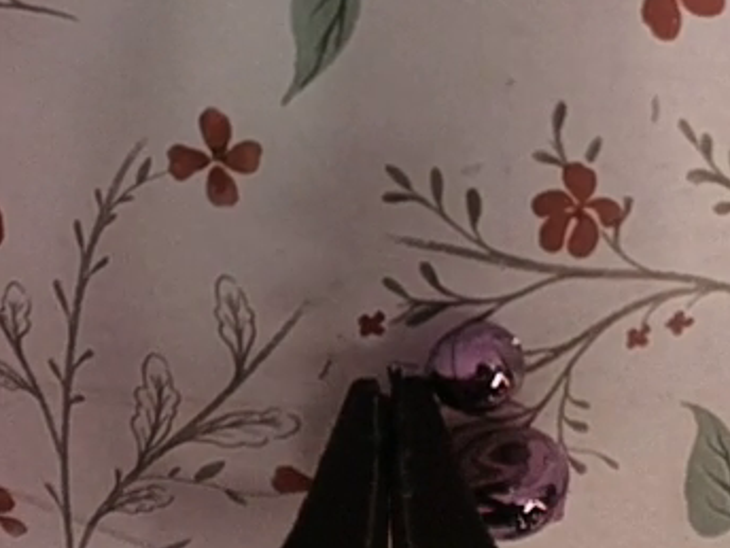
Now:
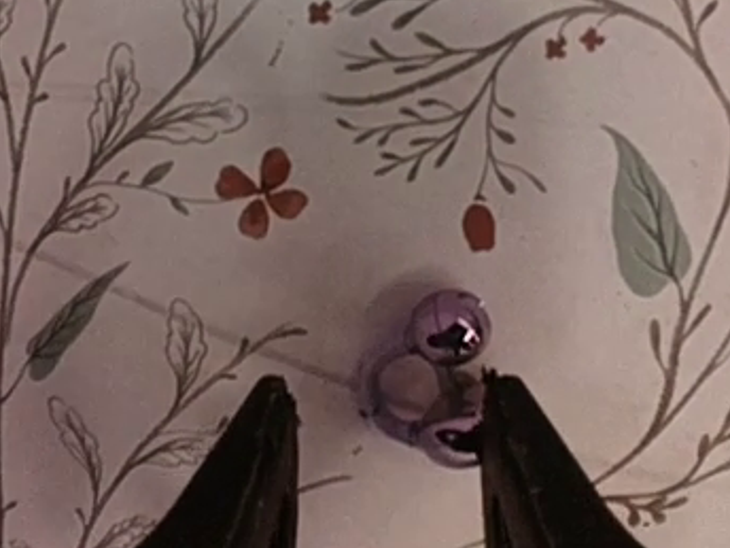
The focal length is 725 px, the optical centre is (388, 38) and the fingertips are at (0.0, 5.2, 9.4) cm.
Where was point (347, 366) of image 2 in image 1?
out of view
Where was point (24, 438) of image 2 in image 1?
out of view
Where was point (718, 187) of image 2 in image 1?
out of view
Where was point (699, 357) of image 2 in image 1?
out of view
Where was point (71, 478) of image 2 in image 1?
out of view
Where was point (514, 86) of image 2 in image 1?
[590, 378]
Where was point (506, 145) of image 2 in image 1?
[578, 433]
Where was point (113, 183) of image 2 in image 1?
[165, 477]
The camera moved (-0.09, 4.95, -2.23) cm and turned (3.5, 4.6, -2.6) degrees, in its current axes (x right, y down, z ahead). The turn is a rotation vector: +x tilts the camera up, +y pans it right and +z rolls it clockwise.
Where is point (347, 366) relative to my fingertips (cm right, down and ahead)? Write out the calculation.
Match in image 1: out of view, so can't triangulate
Estimated depth ~ 11.4 cm
Right of the camera ~ -0.7 cm
Down from the camera ~ 5.5 cm
Offset = (right, down, depth) - fingertips = (-0.7, 5.5, 11.4) - (0.0, 5.2, 9.4) = (-0.7, 0.3, 2.0) cm
Is that point where the fingertips would close? no
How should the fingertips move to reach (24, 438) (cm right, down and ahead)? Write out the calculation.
Match in image 1: out of view, so can't triangulate
Estimated depth ~ 10.9 cm
Right of the camera ~ -6.8 cm
Down from the camera ~ 7.4 cm
Offset = (right, down, depth) - fingertips = (-6.8, 7.4, 10.9) - (0.0, 5.2, 9.4) = (-6.8, 2.2, 1.5) cm
Is that point where the fingertips would close? no
